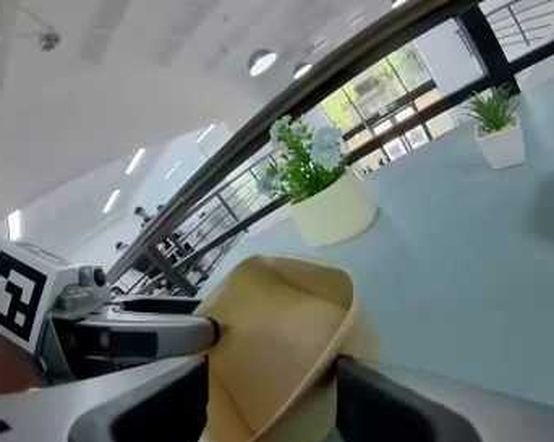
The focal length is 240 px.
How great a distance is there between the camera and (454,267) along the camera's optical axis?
0.175 metres

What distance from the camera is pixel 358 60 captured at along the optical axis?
0.484 m

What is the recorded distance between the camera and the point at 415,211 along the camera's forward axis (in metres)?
0.280

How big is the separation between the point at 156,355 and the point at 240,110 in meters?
5.720

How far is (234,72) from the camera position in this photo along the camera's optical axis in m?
4.919

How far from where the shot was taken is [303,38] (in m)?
5.020

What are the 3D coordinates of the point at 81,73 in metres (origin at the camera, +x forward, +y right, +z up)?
(2.485, -2.585, 2.020)

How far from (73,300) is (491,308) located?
299 millimetres

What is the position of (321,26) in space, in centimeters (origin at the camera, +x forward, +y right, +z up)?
(484.3, 103.3, 451.9)

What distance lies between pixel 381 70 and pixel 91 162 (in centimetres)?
657.4

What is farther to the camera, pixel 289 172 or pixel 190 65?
pixel 190 65

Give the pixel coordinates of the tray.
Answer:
[276,339]

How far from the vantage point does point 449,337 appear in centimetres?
13.2

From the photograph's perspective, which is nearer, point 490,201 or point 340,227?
point 490,201

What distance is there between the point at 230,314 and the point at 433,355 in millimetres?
154

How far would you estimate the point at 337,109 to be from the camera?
6.281 meters

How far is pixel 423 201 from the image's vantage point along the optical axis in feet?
0.940

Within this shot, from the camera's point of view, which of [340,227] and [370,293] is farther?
[340,227]
